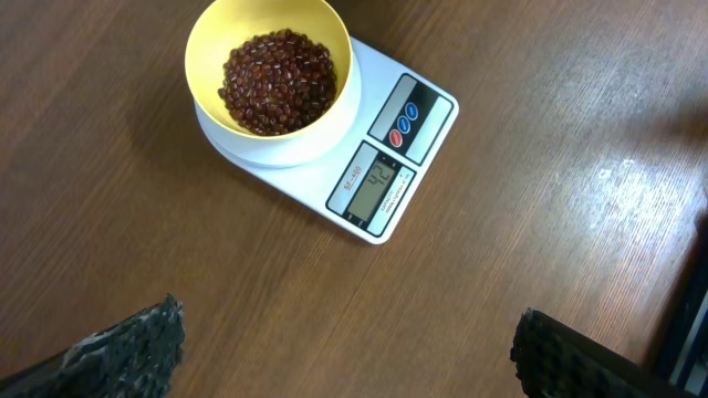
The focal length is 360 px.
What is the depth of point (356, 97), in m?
0.31
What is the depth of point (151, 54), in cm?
34.6
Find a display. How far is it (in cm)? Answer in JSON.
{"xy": [377, 181], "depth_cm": 31.3}
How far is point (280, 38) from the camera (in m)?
0.30
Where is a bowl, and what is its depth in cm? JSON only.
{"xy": [235, 20], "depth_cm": 28.0}
